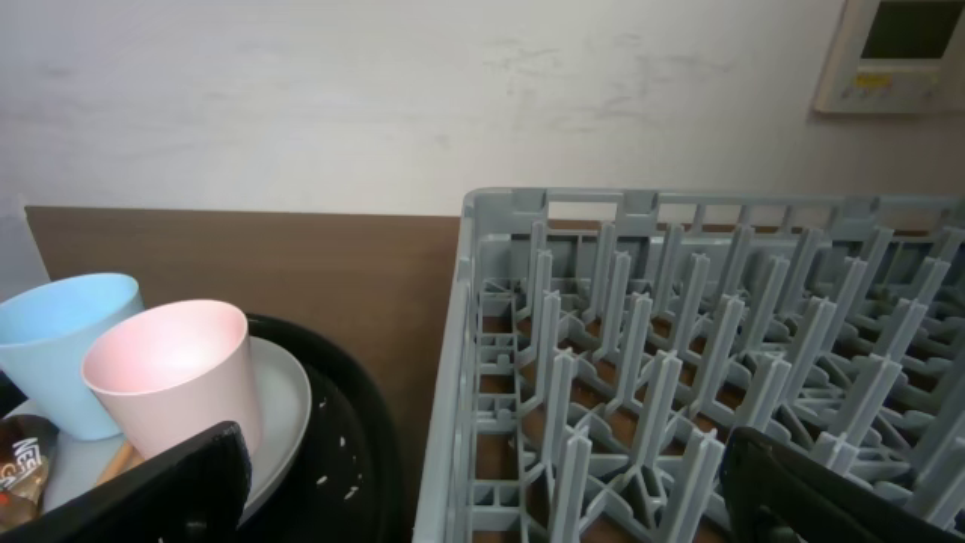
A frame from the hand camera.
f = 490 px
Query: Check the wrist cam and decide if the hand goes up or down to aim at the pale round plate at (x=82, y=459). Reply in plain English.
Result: Direction: down.
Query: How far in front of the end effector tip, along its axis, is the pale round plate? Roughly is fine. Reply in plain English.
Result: 140 mm.
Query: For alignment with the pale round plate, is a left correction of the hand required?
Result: Yes.
